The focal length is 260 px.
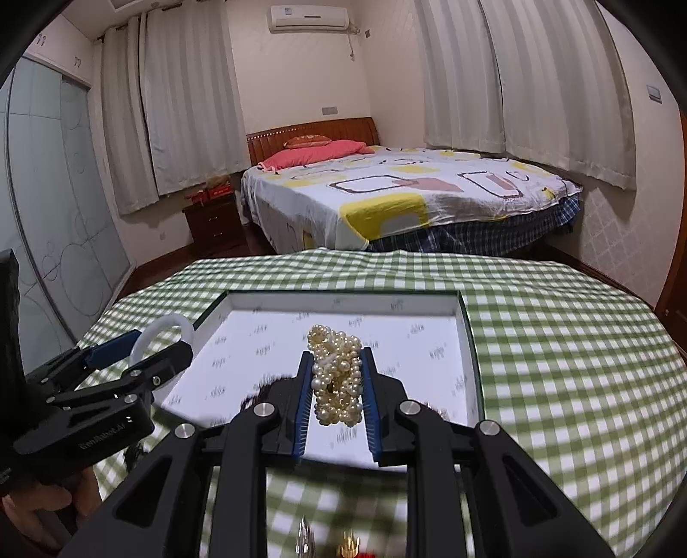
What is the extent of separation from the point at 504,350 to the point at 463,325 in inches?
2.34

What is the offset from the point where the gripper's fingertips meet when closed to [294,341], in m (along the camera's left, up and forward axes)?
(0.049, -0.020, 0.181)

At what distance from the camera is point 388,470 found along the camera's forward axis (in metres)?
0.167

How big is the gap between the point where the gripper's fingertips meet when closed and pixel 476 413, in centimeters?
13.2

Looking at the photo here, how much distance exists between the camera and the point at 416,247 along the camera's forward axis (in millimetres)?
605

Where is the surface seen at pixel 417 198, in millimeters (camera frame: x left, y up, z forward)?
(-194, 223, 565)

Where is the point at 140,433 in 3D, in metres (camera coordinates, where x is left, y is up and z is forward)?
(0.091, -0.065, 0.085)

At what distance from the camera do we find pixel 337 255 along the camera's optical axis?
51.6 cm

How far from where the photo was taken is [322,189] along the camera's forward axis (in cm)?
71.9

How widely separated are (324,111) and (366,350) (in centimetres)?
285.1

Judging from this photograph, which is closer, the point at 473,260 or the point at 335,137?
the point at 473,260

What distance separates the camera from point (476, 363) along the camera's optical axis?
0.646ft

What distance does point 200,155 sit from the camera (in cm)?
188.3

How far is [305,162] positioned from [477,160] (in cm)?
124.7

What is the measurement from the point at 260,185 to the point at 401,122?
5.291 feet

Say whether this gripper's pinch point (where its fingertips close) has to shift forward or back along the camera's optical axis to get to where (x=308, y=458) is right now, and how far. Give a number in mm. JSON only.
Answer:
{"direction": "forward", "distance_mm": 55}

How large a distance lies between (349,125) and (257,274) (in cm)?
257.5

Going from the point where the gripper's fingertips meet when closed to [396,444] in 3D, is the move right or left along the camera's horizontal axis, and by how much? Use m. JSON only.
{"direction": "right", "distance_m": 0.017}

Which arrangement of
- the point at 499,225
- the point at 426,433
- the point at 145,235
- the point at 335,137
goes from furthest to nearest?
the point at 335,137 > the point at 145,235 > the point at 499,225 > the point at 426,433

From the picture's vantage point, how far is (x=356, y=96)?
7.413ft

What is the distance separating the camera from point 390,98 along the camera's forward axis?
2.027m

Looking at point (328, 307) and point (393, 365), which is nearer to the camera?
point (393, 365)

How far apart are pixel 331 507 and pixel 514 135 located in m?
1.852

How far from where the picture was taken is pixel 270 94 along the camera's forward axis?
1942 millimetres

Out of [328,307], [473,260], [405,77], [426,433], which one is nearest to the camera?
[426,433]

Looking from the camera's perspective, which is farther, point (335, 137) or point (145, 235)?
point (335, 137)

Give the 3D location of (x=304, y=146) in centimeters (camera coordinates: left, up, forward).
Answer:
(25.7, 124.4, 195.8)
